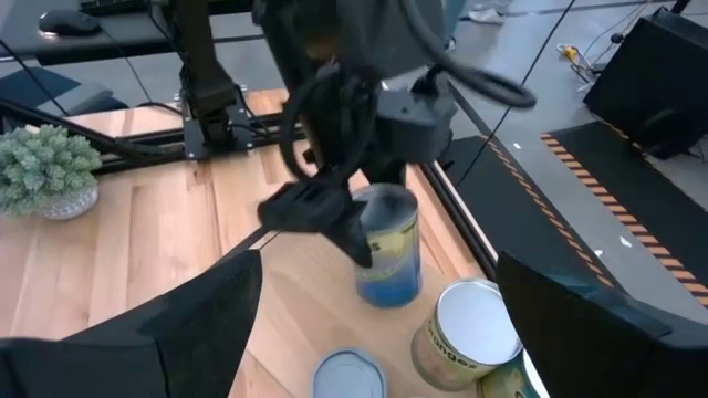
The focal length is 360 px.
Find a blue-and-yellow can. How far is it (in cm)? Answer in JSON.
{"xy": [389, 260], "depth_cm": 30.9}
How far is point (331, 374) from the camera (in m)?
0.31
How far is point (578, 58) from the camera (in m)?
2.69
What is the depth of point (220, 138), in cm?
67.8
